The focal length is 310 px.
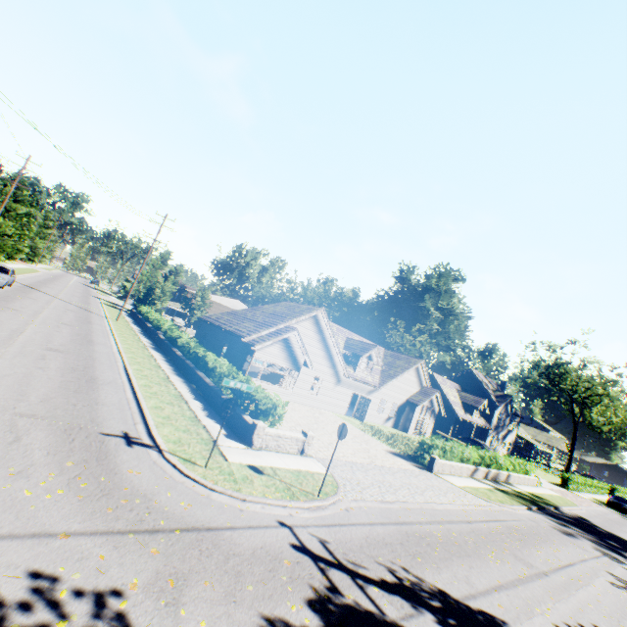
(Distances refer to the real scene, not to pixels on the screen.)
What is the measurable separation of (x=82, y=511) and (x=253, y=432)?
6.38 m

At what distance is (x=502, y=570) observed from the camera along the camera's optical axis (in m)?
9.68

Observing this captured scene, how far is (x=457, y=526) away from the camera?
39.0ft

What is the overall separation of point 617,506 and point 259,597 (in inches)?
1998

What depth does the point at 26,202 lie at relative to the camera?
4447cm

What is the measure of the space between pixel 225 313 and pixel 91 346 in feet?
40.4

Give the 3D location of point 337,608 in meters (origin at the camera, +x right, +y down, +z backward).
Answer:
(0.43, 5.32, -5.64)

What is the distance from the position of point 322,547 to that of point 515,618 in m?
4.93

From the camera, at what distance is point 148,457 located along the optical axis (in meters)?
8.25

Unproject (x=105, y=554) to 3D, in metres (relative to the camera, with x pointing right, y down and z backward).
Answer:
(-3.25, 3.76, -4.89)

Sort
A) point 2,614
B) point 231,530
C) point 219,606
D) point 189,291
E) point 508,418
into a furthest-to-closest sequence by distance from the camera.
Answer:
point 189,291, point 508,418, point 231,530, point 219,606, point 2,614

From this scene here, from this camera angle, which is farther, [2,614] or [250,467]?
[250,467]

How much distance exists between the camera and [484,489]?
65.2ft

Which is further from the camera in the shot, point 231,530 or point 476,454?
point 476,454

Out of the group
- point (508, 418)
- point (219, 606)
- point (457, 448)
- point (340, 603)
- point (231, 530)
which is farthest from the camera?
point (508, 418)

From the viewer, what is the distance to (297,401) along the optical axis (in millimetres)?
25078

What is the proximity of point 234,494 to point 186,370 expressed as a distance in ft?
41.8

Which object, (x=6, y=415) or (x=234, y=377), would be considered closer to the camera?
(x=6, y=415)

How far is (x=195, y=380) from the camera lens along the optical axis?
57.8 feet

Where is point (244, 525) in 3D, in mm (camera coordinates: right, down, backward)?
(-1532, 4704, -6953)

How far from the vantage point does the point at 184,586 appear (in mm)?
4883

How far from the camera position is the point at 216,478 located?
8320mm

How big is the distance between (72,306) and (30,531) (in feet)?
104
